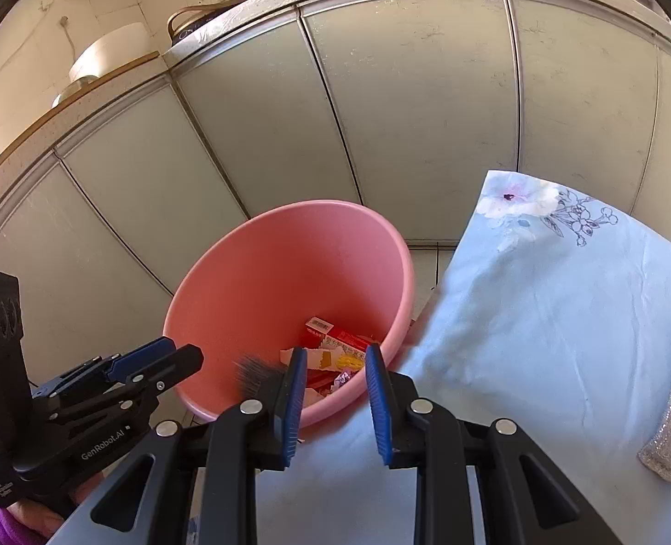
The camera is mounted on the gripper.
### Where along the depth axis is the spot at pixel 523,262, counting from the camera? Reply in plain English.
The camera is separated from the spot at pixel 523,262 by 17.0cm.

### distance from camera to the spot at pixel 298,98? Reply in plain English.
In camera coordinates, the spot at pixel 298,98 has a depth of 53.7cm.

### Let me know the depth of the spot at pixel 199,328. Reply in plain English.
Relative to the camera, the spot at pixel 199,328 sits at a depth of 26.0cm.

